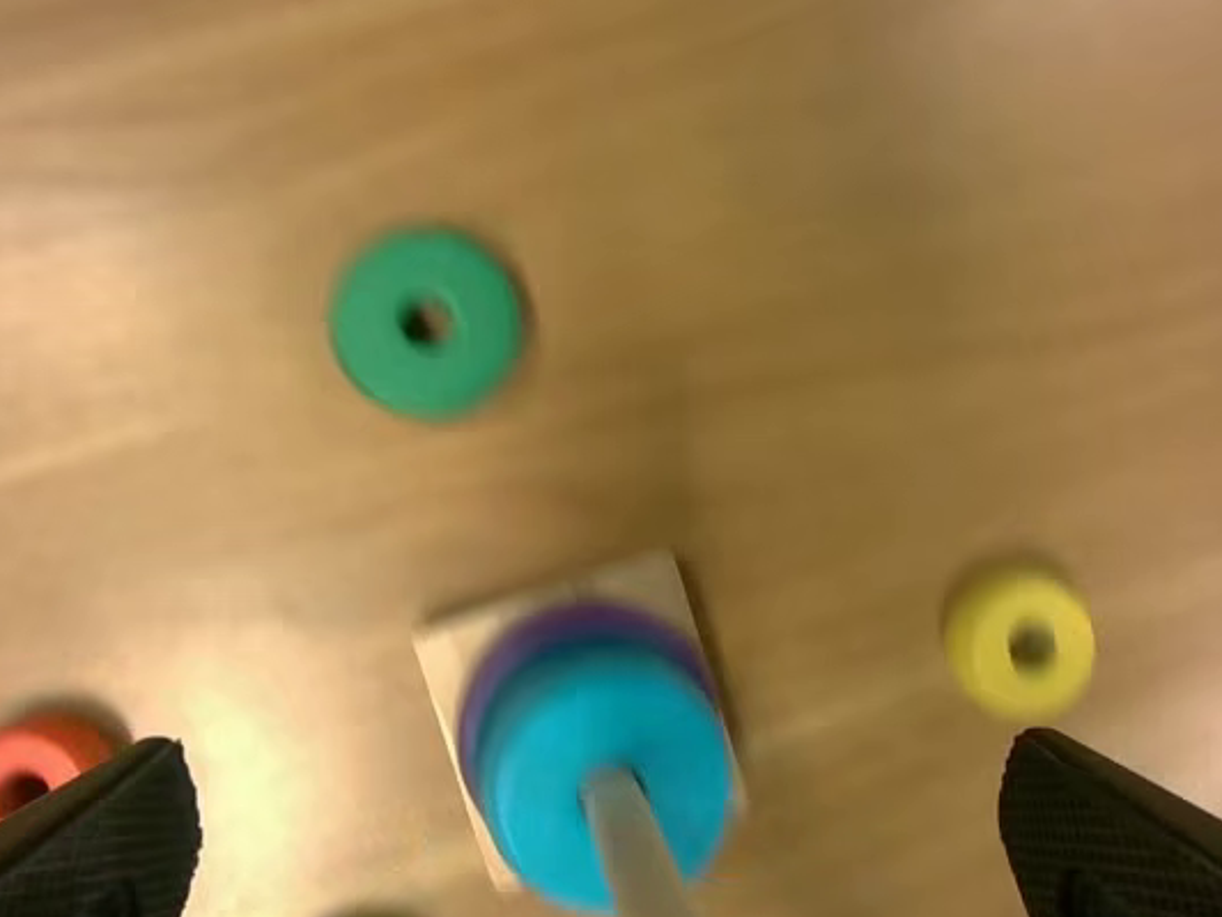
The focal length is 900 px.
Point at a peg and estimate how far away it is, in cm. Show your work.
Location: (664, 911)
Edge pixels: (619, 916), (684, 889)
Apparent size = √((684 − 619)² + (916 − 889)²) = 70 px
Real size ≈ 1.3 cm
Distance = focal length × real size / apparent size = 900 × 1.3 / 70 = 16.7 cm
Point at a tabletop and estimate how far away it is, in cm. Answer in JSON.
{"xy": [874, 260], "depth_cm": 30.7}
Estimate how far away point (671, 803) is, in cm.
22.1
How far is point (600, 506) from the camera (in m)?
0.30
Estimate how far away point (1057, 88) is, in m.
0.32
